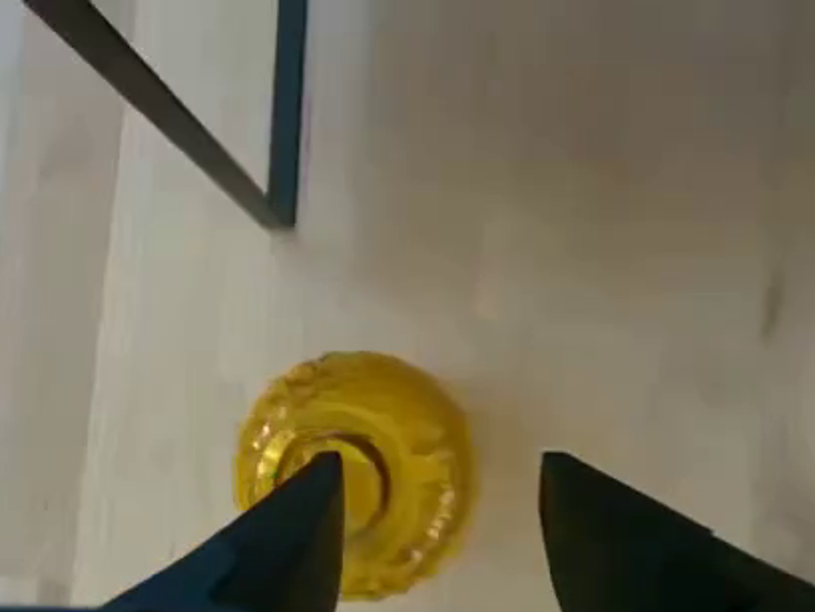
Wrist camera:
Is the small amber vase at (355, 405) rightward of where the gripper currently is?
no
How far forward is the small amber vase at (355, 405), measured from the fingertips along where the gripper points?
0.030 m
